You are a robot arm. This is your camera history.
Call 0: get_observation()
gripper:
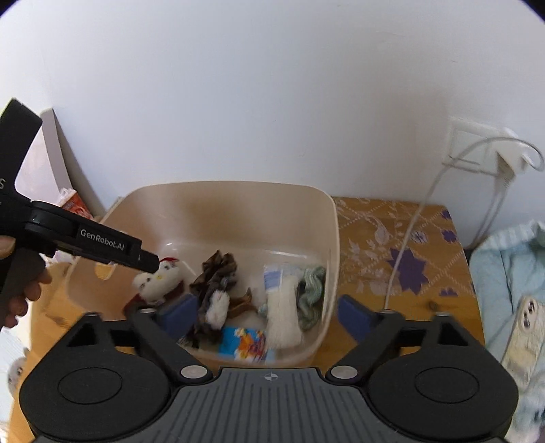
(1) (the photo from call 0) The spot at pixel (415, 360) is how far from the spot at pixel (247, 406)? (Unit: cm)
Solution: 5.5
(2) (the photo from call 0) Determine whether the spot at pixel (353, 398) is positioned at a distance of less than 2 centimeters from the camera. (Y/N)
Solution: N
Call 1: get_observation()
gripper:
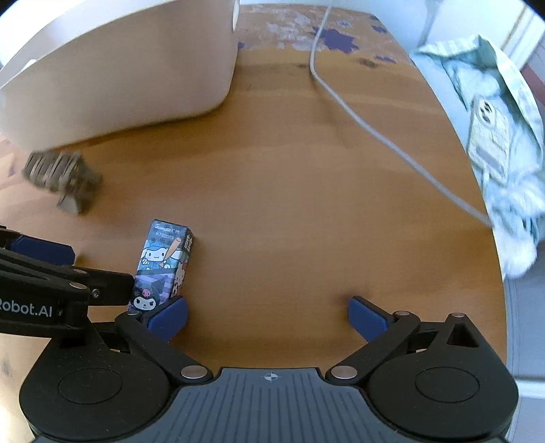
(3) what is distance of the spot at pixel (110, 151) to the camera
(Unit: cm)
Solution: 15.7
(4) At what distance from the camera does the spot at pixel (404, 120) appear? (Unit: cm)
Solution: 14.7
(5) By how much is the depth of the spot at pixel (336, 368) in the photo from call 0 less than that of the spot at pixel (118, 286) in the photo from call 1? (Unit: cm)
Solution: 5.0
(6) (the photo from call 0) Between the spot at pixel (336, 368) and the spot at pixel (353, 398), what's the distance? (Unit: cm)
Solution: 1.3
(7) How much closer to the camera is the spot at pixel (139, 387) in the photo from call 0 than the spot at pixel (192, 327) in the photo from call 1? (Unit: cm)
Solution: 8.4
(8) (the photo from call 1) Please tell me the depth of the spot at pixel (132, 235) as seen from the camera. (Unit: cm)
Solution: 13.7
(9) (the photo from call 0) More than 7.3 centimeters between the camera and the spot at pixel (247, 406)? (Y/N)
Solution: N
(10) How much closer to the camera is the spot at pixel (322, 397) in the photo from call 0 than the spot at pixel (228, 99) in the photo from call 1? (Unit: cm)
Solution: 11.8
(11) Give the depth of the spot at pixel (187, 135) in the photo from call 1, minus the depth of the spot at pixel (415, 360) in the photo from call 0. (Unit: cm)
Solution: 10.6
